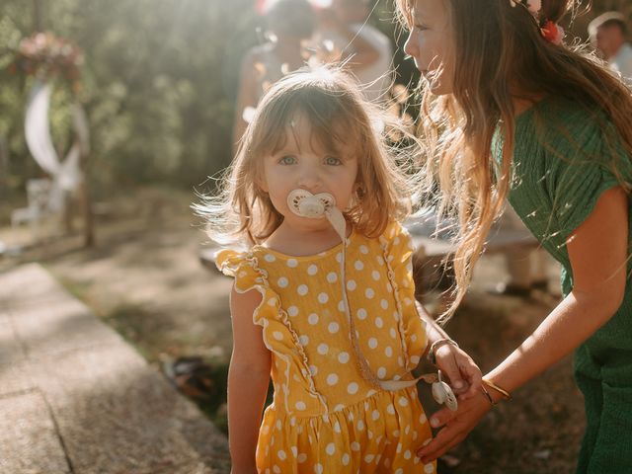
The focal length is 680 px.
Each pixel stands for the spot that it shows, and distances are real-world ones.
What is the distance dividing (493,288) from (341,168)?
3879mm

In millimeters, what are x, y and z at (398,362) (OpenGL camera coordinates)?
(193, -294, -1578)

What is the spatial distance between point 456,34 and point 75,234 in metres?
8.84

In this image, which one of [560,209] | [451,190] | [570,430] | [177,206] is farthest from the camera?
[177,206]

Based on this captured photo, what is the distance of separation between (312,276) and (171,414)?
1.44 meters

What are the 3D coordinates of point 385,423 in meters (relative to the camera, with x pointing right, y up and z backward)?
(0.16, -0.42, -1.51)

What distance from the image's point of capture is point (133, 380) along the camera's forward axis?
120 inches

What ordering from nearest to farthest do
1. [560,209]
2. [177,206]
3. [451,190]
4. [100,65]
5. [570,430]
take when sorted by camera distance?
1. [560,209]
2. [451,190]
3. [570,430]
4. [177,206]
5. [100,65]

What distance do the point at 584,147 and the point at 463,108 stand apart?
27 cm

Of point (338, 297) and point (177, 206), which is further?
point (177, 206)

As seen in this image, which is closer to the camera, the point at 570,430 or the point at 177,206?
the point at 570,430

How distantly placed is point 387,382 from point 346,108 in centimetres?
63

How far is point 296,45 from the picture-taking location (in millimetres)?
3787

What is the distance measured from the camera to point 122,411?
2732 millimetres

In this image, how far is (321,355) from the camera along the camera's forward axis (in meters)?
1.50

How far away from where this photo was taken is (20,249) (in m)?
8.42

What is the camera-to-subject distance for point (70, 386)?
9.86 feet

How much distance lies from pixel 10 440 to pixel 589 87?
7.33 feet

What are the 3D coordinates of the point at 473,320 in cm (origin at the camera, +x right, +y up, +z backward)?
(101, -53, -433)

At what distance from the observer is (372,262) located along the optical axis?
1618mm

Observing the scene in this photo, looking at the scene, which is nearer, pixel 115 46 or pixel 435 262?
pixel 435 262

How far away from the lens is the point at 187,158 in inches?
567

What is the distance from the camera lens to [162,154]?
14.3 metres
